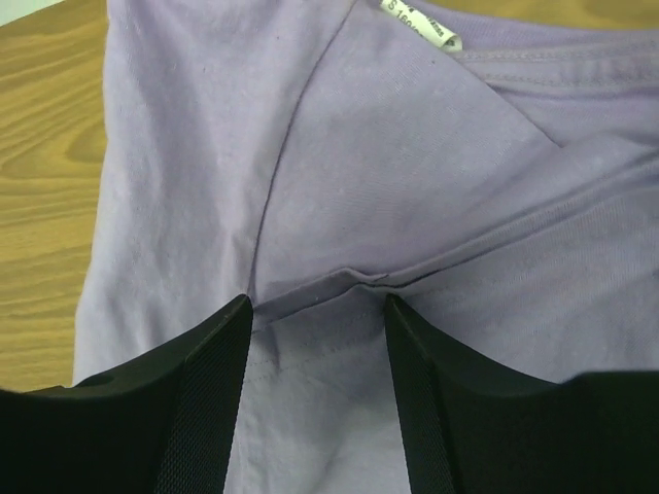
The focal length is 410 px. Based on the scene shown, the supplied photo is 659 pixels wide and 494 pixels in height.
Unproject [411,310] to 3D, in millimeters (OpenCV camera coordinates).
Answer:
(25, 19, 126)

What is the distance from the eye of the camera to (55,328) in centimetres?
20.6

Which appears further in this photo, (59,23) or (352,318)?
(59,23)

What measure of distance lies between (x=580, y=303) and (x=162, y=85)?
0.575ft

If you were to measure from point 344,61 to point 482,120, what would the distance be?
0.173ft

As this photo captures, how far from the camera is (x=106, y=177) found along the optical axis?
0.176 meters

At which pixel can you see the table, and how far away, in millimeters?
(46, 124), 188 millimeters

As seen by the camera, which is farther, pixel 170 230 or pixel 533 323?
pixel 170 230

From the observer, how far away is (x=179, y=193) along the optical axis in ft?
0.554

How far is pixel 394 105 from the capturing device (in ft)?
0.463

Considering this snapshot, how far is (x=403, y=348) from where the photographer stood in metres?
0.114

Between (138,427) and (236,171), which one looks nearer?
(138,427)

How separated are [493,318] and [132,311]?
15.2cm

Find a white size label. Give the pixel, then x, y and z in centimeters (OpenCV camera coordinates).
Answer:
(421, 23), at (3.0, -7.6, 13.5)

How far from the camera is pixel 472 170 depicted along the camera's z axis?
13.6cm

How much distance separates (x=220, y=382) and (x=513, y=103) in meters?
0.125

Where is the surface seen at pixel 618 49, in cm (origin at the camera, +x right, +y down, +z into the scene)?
(8.7, -6.1, 12.2)

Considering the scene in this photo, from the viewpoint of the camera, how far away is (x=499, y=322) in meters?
0.138

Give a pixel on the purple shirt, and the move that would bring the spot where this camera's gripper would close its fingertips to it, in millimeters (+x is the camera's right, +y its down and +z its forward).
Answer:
(412, 164), offset (34, -50, -7)

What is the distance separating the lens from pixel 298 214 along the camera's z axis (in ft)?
0.508
